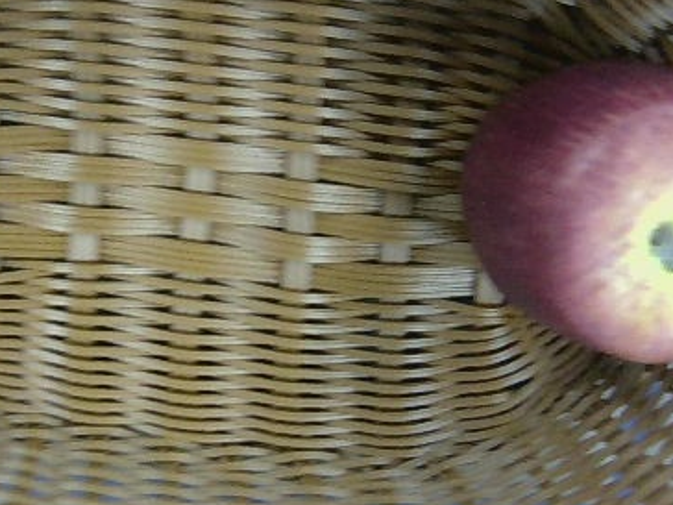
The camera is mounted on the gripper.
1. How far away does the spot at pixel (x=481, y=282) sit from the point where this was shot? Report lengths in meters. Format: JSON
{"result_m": 0.282}
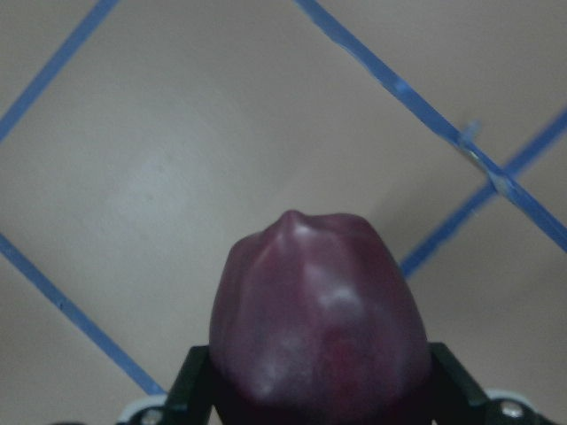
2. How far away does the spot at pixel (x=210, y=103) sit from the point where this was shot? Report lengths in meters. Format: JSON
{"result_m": 0.247}
